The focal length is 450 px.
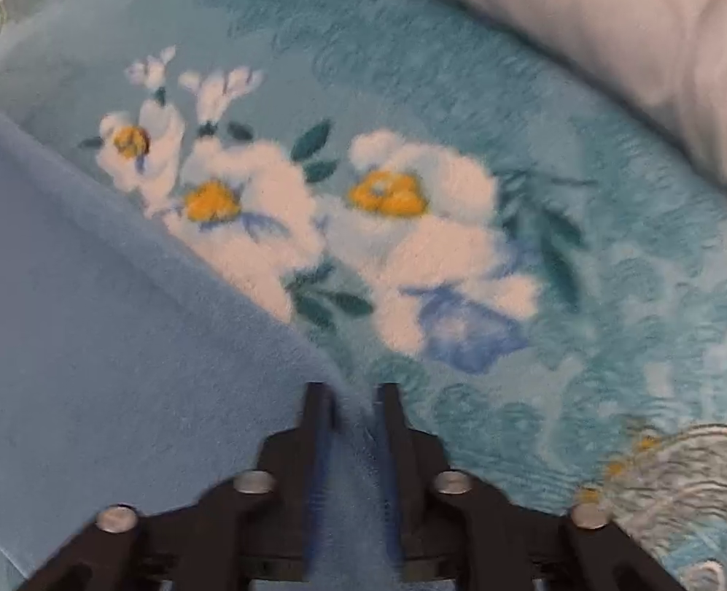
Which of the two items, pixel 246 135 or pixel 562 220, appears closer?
pixel 562 220

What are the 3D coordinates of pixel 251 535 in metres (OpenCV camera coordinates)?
(-0.020, 0.044, 0.071)

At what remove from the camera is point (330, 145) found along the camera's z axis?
18.0 centimetres

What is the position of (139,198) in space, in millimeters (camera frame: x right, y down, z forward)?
(-101, -44, 182)

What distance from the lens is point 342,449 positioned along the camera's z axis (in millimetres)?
141

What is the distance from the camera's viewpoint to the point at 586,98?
176mm

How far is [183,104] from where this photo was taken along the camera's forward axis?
19.4 cm

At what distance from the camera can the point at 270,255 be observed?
170mm

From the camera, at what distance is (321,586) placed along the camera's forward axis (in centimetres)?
13.3

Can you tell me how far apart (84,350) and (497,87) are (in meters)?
0.21

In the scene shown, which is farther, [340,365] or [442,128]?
[442,128]

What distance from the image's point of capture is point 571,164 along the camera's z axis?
0.17 meters

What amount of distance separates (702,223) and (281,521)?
200 mm

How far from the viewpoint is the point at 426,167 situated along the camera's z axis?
17.4 centimetres

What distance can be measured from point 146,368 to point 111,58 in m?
0.19

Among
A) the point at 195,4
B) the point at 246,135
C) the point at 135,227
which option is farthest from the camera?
the point at 195,4

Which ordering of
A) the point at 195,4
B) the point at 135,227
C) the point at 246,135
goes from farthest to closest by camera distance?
the point at 195,4 → the point at 246,135 → the point at 135,227

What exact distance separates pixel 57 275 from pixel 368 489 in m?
0.16

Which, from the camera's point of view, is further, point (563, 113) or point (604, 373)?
point (563, 113)

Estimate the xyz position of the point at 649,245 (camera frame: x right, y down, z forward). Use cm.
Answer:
(11.9, -1.9, 15.8)

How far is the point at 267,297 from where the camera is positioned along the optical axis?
0.17 meters

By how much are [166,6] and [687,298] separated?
319 millimetres

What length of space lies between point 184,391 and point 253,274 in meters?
0.05
